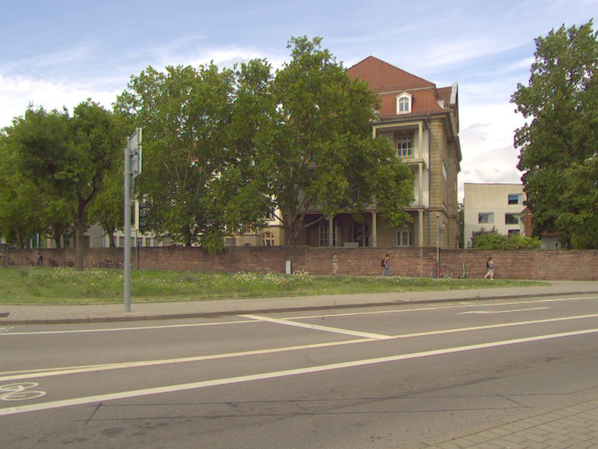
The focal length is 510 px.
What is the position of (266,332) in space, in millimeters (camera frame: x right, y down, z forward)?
(-701, 2183, 10522)

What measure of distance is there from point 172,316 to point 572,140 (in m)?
46.1

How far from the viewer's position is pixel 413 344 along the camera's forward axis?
9.08 m

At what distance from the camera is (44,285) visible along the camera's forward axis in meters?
18.6

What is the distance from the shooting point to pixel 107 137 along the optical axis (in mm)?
31299

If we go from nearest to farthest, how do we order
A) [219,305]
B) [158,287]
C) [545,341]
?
[545,341]
[219,305]
[158,287]

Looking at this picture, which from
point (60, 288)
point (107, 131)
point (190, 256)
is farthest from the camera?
point (190, 256)

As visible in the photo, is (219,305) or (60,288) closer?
(219,305)

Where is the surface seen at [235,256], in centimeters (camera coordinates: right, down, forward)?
(-584, 279, 4543)

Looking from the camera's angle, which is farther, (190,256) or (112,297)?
(190,256)

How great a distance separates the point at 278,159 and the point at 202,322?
31508 millimetres

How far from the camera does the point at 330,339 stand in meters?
9.73

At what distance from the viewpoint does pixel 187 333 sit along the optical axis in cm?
1044

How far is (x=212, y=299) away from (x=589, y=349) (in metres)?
11.4

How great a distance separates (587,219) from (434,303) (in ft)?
97.9

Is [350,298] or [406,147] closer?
[350,298]

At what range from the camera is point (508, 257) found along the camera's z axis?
132ft

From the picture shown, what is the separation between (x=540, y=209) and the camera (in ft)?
209

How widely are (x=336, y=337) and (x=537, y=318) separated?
21.3ft

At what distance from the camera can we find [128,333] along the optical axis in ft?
33.9

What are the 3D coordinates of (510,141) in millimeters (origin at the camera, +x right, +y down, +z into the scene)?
(22214, -8411, 56222)

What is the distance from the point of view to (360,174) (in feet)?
153

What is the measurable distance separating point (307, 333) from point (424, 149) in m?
45.3
